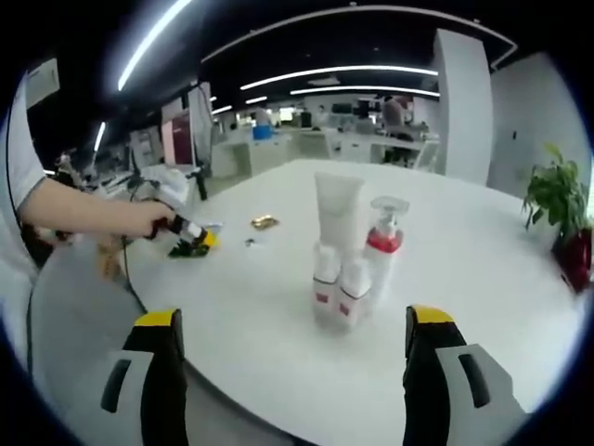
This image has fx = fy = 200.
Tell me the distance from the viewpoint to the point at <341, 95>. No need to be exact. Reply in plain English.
Looks like 3.9 m.

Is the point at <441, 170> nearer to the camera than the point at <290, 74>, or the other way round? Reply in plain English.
The point at <441, 170> is nearer the lens.

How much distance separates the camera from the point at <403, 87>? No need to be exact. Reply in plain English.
About 3.2 m.

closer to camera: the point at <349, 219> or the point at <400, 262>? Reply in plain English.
I'd say the point at <349, 219>.

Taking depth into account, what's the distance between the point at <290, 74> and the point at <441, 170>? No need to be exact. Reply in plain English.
They're about 3.8 m apart.

